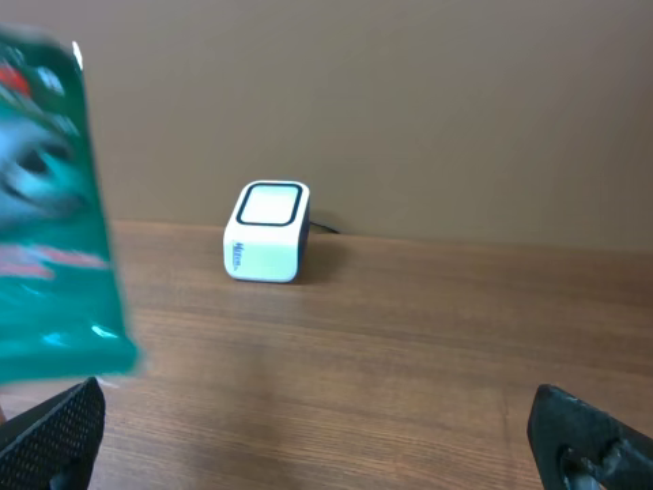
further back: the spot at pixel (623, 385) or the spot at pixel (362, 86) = spot at pixel (362, 86)
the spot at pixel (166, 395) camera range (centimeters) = 36
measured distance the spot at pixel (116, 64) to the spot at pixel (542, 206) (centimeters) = 60
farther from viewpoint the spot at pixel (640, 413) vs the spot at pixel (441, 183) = spot at pixel (441, 183)
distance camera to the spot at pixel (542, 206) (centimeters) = 58
